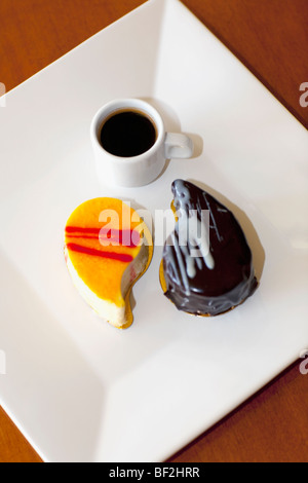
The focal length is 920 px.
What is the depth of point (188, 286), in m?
0.58
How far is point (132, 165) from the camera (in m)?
0.61
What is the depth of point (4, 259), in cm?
62.9
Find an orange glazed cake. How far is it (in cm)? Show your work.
Location: (107, 256)
Opposite edges: (102, 197), (114, 326)
Size in pixels = √((114 − 102)² + (326 − 197)²) = 130 px
Real size ≈ 8.6 cm
Depth = focal length × real size / size in pixels = 920 × 8.6 / 130 = 60.9 cm
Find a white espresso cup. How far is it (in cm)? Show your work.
Location: (133, 161)
Opposite edges: (90, 134), (190, 156)
Size in pixels = √((190 − 90)² + (156 − 134)²) = 102 px
Real size ≈ 6.9 cm
Depth = focal length × real size / size in pixels = 920 × 6.9 / 102 = 62.2 cm
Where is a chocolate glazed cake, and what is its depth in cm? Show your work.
Location: (205, 256)
Opposite edges: (191, 183), (217, 314)
Size in pixels = √((217 − 191)² + (314 − 183)²) = 134 px
Real size ≈ 8.5 cm
Depth = focal length × real size / size in pixels = 920 × 8.5 / 134 = 58.4 cm
